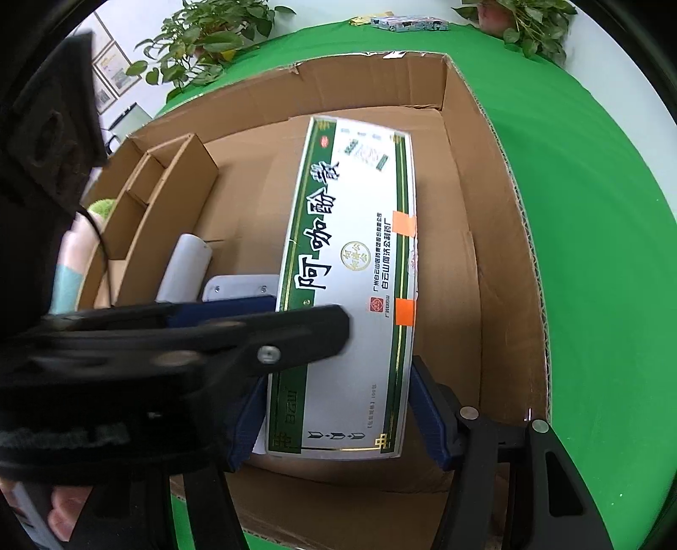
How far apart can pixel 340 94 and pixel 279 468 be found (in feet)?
1.075

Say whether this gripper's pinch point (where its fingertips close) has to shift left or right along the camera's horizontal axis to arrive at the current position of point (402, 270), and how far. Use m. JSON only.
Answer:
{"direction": "right", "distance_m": 0.028}

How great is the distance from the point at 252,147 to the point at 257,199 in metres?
0.089

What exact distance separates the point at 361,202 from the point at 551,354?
6.37 inches

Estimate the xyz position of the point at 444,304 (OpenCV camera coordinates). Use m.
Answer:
(0.063, 0.006, 0.147)

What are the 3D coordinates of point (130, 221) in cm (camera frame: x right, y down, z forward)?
(-20.8, -7.3, 19.1)

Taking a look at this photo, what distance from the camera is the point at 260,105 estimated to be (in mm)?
228

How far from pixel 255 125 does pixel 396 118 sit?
16.6 centimetres

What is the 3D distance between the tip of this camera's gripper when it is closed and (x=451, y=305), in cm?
7.5

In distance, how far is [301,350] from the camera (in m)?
0.085

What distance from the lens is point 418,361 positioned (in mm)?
112

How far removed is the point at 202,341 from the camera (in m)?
0.061

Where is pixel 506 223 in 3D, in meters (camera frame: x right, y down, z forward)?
(0.084, -0.035, 0.108)

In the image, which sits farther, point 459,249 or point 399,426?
point 459,249

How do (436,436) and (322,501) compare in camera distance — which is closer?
(436,436)

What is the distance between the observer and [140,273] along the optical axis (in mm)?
149

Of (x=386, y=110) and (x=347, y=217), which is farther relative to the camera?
(x=386, y=110)

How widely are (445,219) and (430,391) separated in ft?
0.407

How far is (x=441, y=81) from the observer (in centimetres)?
17.5

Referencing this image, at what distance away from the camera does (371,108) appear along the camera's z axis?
0.223 meters

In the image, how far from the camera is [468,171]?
15.8 centimetres

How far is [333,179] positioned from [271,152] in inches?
6.11

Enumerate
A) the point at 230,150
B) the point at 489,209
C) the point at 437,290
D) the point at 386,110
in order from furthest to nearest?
the point at 230,150 → the point at 386,110 → the point at 437,290 → the point at 489,209

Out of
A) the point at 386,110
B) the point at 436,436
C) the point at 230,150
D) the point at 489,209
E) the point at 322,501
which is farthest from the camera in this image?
the point at 230,150

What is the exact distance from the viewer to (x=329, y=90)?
209 millimetres

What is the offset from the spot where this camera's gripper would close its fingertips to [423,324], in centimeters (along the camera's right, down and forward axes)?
(4.8, -1.9, 1.6)

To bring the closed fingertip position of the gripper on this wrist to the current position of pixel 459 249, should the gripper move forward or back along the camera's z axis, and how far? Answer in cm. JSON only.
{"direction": "forward", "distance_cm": 2.8}
